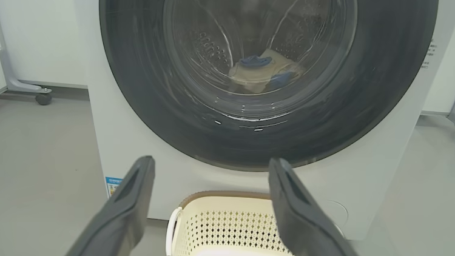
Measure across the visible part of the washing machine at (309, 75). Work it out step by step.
Actual span ≈ 57.3 cm
Edges: (88, 75), (433, 75)
Apparent span = 433 - 88 = 345 px
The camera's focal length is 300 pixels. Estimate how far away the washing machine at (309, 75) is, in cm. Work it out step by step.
Depth = focal length × actual span / apparent span = 300 × 57.3 / 345 = 49.8 cm
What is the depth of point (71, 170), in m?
0.879
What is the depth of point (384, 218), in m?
0.750
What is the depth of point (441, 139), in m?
1.117
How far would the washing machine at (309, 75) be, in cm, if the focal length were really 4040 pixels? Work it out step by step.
Depth = focal length × actual span / apparent span = 4040 × 57.3 / 345 = 671.0 cm
